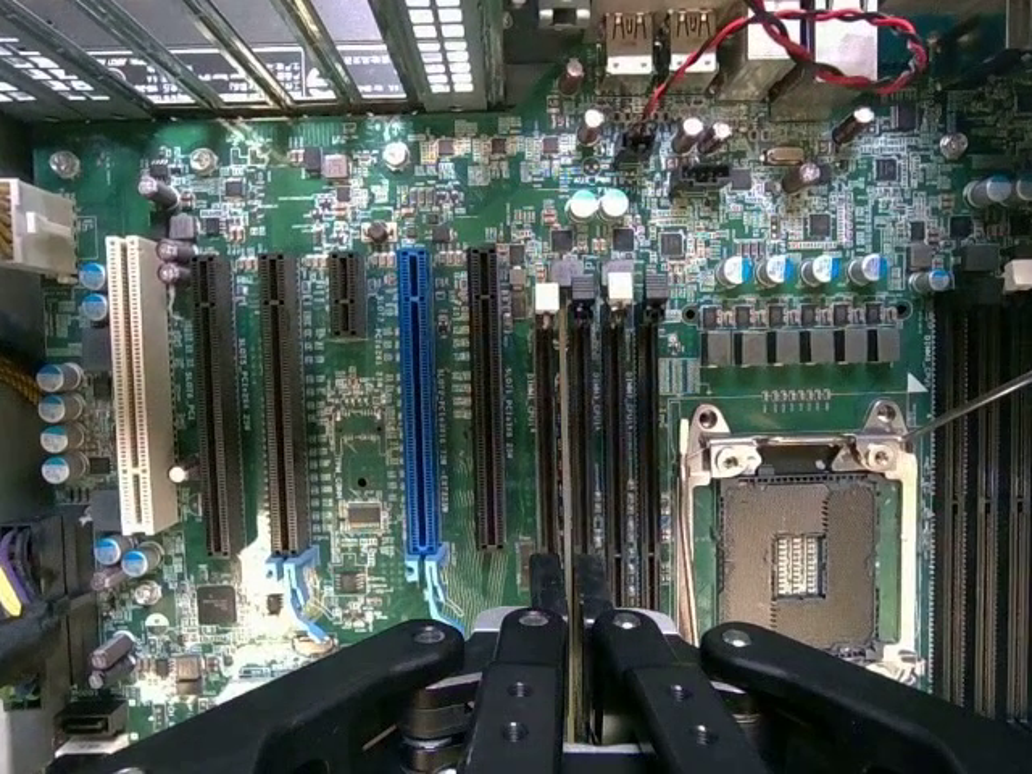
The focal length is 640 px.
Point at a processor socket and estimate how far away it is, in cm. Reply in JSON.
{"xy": [798, 557], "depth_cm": 19.7}
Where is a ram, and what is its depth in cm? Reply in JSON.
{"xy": [566, 484], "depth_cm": 18.9}
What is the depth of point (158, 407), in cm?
18.4
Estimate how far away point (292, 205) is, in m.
0.191
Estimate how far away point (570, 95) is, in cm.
19.0
